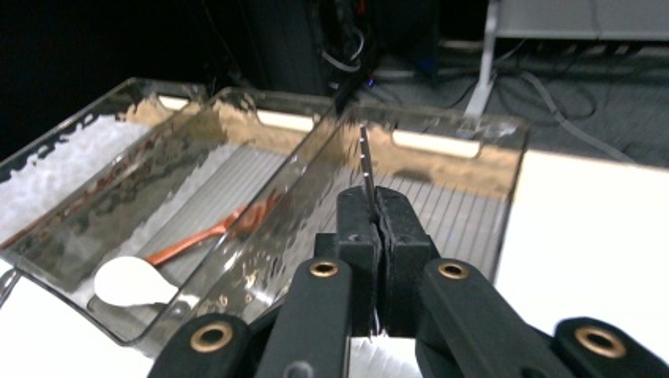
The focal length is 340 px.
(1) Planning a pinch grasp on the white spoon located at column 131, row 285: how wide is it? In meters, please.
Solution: About 0.062 m.
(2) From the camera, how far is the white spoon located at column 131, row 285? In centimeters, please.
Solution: About 30.0 cm.
